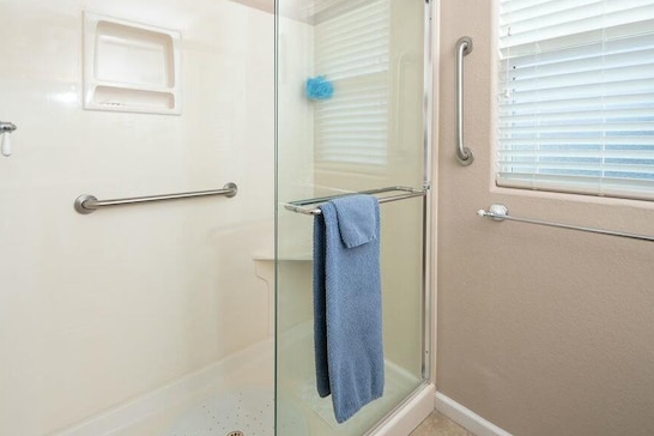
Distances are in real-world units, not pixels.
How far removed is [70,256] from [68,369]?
412 millimetres

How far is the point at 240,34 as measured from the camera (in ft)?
5.67

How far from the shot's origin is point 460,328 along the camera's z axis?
1.56 metres

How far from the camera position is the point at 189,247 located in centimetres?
168

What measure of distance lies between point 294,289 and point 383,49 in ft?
2.93

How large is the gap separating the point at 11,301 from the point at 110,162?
562 mm

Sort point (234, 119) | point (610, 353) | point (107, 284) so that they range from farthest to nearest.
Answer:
point (234, 119) > point (107, 284) > point (610, 353)

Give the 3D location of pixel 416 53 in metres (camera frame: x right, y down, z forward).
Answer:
(0.34, -0.64, 1.46)

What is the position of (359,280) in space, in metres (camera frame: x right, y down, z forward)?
(0.10, 0.19, 1.17)

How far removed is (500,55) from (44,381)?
6.44 ft

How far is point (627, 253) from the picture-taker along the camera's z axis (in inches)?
44.4

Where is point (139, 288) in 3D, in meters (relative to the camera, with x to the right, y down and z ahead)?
(-0.77, 0.29, 1.54)

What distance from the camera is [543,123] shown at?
1.25 meters

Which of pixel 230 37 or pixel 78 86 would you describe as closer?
pixel 78 86

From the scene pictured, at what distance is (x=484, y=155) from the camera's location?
4.60ft

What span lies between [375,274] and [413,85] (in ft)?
2.47

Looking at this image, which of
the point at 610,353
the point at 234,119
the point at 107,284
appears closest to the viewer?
the point at 610,353

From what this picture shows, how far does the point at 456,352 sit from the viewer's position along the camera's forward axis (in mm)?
1587

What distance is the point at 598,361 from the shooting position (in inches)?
47.5

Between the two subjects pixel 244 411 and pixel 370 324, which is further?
pixel 244 411

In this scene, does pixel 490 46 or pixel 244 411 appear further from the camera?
pixel 244 411

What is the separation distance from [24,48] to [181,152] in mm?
604

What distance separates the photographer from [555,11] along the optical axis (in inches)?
47.1
